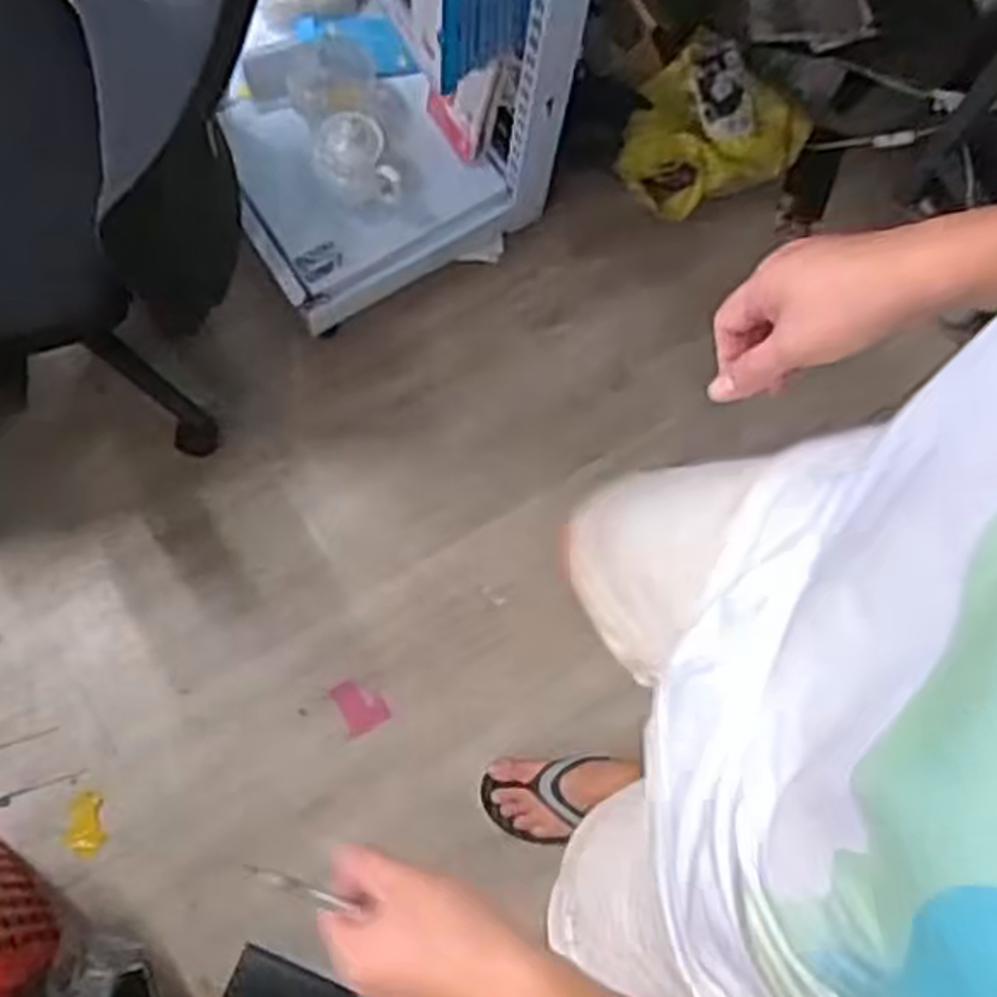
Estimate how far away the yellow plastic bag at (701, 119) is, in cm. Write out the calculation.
Opposite edges: (764, 78), (647, 207)
Physical span ≈ 25.6 cm
Span in pixels = √((764 − 647)² + (207 − 78)²) = 174 px
Focal length ≈ 1070 px
Distance = focal length × physical span ÷ span in pixels = 1070 × 25.6 ÷ 174 = 157.4 cm
